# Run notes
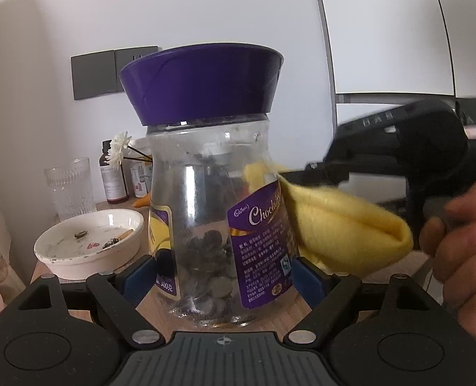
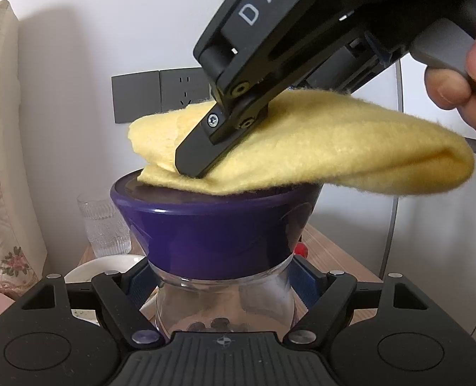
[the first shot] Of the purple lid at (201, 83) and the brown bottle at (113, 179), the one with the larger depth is the brown bottle.
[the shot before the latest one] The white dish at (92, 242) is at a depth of 273 millimeters.
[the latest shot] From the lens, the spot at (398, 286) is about 82 millimeters away.
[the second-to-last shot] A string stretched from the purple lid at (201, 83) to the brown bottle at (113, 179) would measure 369 millimeters.
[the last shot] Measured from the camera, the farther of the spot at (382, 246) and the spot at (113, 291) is the spot at (382, 246).
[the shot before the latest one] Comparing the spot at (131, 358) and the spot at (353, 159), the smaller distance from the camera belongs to the spot at (131, 358).
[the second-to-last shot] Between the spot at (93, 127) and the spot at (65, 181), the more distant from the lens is the spot at (93, 127).
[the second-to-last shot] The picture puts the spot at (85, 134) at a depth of 414 millimeters.
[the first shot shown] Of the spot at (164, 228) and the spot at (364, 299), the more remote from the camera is the spot at (164, 228).
